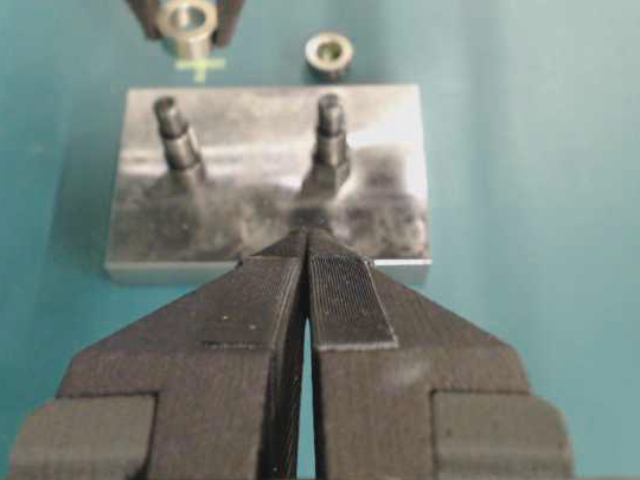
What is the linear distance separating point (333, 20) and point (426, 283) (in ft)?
0.569

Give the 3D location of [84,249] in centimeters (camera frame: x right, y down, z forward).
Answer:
(-11.7, 0.5, 37.7)

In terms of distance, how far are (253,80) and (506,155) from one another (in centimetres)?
14.5

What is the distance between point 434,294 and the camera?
0.361 meters

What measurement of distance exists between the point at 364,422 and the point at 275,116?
314 mm

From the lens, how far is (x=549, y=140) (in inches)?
15.67

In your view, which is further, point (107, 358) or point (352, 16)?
point (352, 16)

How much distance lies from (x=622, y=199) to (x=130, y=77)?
274 mm

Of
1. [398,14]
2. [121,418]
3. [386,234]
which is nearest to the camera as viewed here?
[121,418]

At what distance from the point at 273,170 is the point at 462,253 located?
3.99 inches

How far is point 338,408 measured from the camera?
7.9 centimetres

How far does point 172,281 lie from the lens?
362 millimetres

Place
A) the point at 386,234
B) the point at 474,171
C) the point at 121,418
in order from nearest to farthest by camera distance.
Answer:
the point at 121,418
the point at 386,234
the point at 474,171

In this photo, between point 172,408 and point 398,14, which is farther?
point 398,14

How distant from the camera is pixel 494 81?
0.416 metres

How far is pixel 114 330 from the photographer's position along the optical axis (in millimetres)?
358

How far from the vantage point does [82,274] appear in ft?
1.218

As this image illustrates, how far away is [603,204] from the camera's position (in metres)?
0.380

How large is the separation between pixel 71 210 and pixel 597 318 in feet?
0.870

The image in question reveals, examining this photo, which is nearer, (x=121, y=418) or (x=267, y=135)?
(x=121, y=418)

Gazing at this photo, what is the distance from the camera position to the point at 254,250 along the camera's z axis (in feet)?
1.142

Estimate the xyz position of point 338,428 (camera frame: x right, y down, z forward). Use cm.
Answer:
(0.2, 1.9, 7.7)

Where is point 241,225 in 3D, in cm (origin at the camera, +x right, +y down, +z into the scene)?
(-3.7, -0.7, 35.4)
